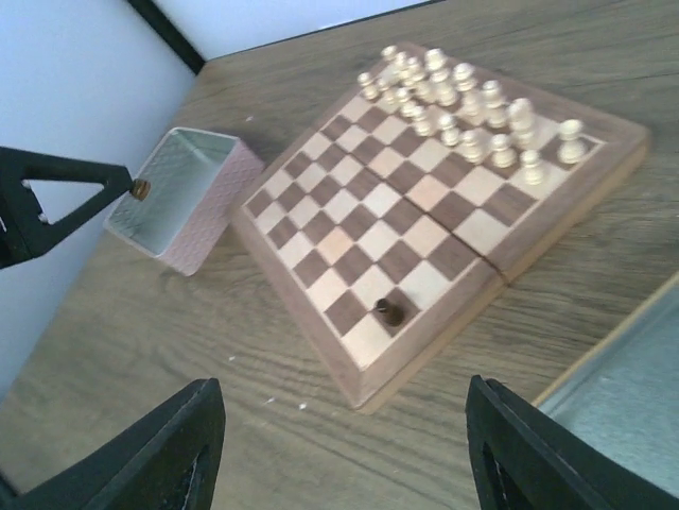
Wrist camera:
**Question:** Tell me if the tool tip is pointed at the board @ x=371, y=211 with no more than 0.028 meters of miss.
**Answer:** no

**Question:** What is the depth gap between the gripper fingertips and the board @ x=371, y=211, along the approach direction only? Give it in metres.
**Answer:** 0.283

